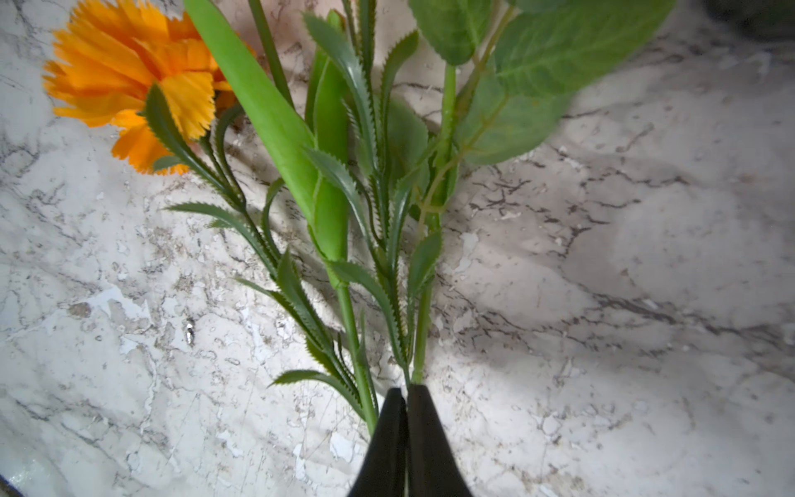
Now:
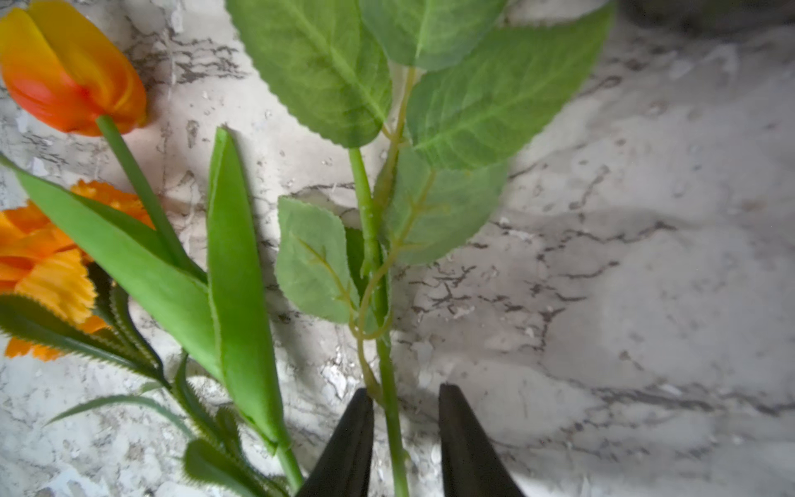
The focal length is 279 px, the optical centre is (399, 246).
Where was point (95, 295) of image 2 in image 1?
[213, 117]
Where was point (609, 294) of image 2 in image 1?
[627, 224]
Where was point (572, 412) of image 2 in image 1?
[573, 309]
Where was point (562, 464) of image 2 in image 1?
[555, 347]
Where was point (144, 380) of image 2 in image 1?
[210, 220]
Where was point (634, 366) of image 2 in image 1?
[630, 282]
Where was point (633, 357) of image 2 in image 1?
[631, 275]
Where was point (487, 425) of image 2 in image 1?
[505, 308]
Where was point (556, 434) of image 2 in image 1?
[557, 324]
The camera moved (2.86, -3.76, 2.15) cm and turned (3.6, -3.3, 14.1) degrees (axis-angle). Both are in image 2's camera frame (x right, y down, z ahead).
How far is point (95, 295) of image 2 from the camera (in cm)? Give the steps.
Same point in image 1: (213, 117)
Lens distortion: small
With the camera's turn undone = (213, 117) rotated by (-3.6, 3.3, -14.1) degrees = (217, 186)
Shift in x = 217 - 95 = 122 px
Pixels from centre = 217 - 399 = -182 px
Depth = (focal length * move right - pixels from centre * move ahead) / shift = (279 * 2.86 - (-182) * 2.15) / 122 = (797.94 - (-391.3)) / 122 = 1189.24 / 122 = 9.7 cm
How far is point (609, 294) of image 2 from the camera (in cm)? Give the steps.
Same point in image 1: (627, 224)
Lens distortion: small
With the camera's turn undone = (627, 224) rotated by (-3.6, 3.3, -14.1) degrees = (642, 182)
Shift in y = 182 - 294 = -112 px
Pixels from centre = 182 - 246 = -64 px
Depth = (focal length * move down - pixels from centre * move ahead) / shift = (279 * (-3.76) - (-64) * 2.15) / (-112) = (-1049.04 - (-137.6)) / (-112) = -911.44 / (-112) = 8.1 cm
